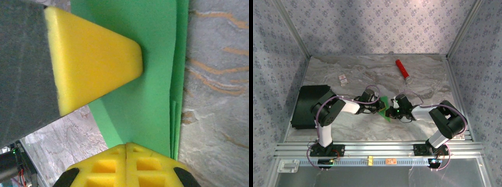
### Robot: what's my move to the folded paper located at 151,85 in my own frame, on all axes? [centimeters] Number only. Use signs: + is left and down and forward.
[-1.2, -4.4, -0.2]

